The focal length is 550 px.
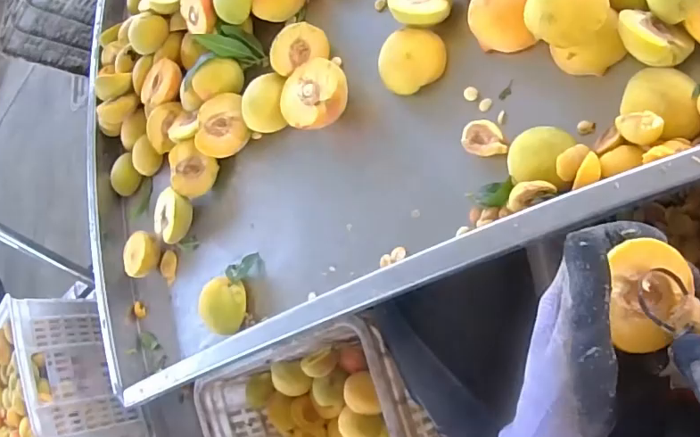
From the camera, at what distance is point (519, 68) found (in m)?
0.446

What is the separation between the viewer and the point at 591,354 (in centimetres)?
23.1

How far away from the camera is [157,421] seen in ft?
3.555

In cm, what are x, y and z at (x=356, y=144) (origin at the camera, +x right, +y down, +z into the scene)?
(0.4, -7.1, 52.5)

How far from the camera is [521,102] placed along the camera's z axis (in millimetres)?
438

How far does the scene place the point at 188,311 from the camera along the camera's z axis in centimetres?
64.2

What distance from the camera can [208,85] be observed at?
1.934ft

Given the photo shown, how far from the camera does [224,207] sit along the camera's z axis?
0.625m

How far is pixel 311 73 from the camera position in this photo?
0.525 m

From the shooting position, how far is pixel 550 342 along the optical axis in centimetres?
24.9
